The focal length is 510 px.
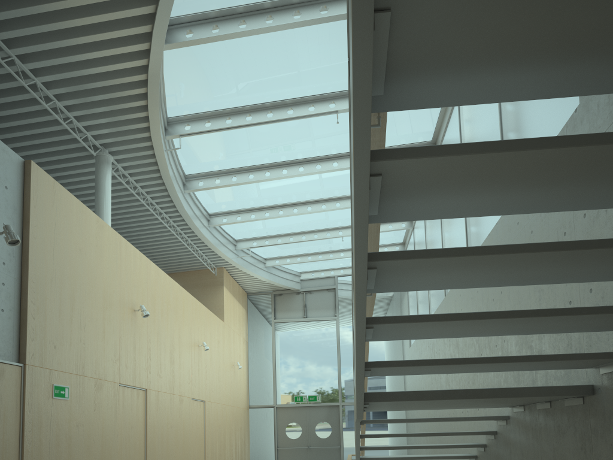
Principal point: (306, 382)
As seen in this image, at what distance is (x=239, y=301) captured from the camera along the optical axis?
14.6 metres

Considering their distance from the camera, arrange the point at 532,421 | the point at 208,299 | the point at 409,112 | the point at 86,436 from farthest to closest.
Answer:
the point at 208,299, the point at 409,112, the point at 86,436, the point at 532,421

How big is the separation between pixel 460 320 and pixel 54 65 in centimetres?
556

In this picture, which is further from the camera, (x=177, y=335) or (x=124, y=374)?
(x=177, y=335)

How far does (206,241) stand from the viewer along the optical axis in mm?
10783

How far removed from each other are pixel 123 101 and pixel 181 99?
1.04 m

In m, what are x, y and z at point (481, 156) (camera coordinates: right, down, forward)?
(0.54, -0.70, 1.57)

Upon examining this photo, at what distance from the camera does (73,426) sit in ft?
18.7

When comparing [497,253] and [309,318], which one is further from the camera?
[309,318]

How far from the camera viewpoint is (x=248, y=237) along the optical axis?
486 inches

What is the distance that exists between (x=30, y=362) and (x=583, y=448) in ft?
16.0

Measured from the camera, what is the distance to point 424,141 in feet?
28.4

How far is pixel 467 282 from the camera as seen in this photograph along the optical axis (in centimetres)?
238

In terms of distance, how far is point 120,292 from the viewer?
275 inches

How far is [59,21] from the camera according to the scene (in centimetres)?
482

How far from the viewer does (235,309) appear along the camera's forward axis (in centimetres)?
1411

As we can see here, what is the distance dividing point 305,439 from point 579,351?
12.1 m

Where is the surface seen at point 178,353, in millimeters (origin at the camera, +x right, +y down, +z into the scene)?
(-2333, -522, 9283)

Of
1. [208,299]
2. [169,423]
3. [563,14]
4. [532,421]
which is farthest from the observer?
[208,299]

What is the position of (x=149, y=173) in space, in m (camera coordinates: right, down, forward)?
(-2.43, -3.23, 7.87)

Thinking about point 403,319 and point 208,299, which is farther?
point 208,299

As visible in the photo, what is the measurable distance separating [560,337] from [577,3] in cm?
299

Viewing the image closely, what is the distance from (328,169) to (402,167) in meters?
7.87
